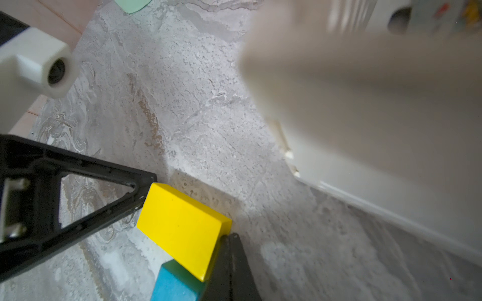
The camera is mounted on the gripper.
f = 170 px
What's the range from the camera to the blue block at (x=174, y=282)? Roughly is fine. 91 millimetres
